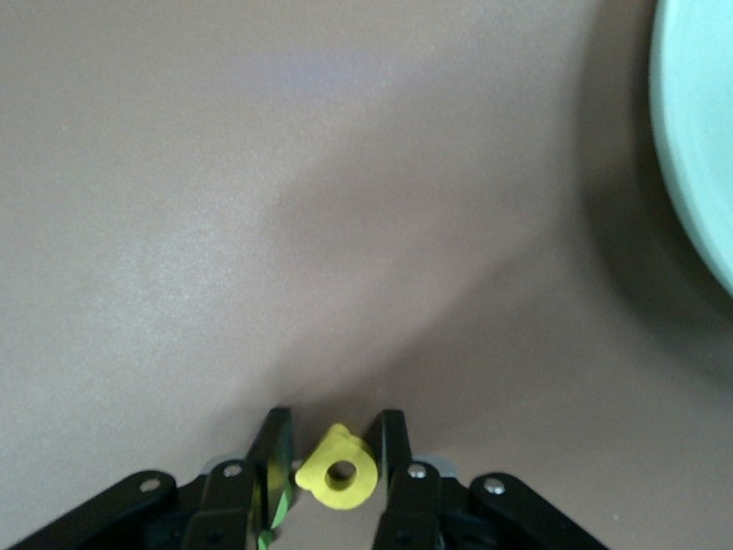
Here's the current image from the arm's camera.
The round-bowled yellow letter at (x=339, y=473) lies at a distance from pixel (x=183, y=99) of about 5.4 inches.
The distance from the camera to pixel (x=283, y=489) is 6.1 inches.
The camera is separated from pixel (x=282, y=245) by 5.9 inches.
From the look of it, pixel (x=406, y=270) is 5.9 inches from the camera.
In camera coordinates, pixel (x=183, y=99) has a depth of 5.7 inches.
Measured point to point, pixel (x=283, y=489) and pixel (x=282, y=245) are 3.3 inches apart.
The depth at the round-bowled yellow letter at (x=339, y=473) is 6.2 inches.
